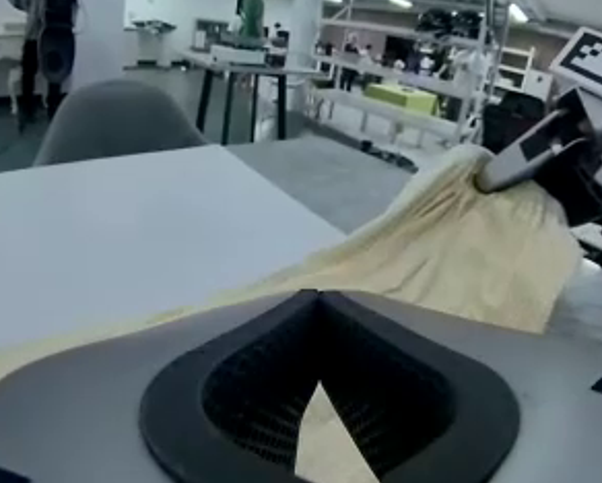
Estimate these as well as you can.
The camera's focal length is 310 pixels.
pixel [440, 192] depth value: 27.2 cm
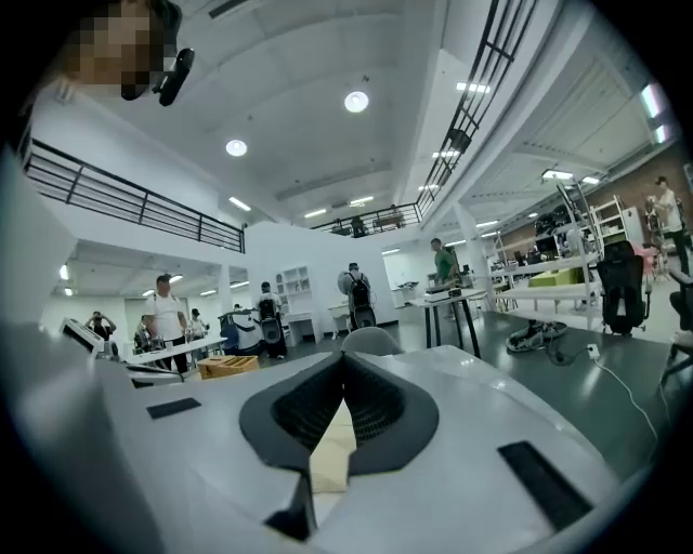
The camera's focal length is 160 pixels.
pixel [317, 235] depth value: 433.4 cm
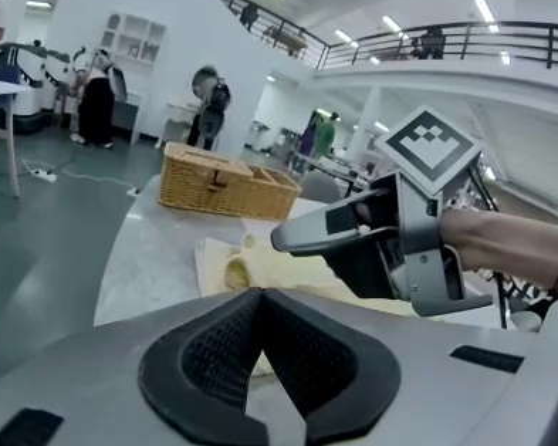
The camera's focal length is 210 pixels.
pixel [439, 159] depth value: 14.2 cm
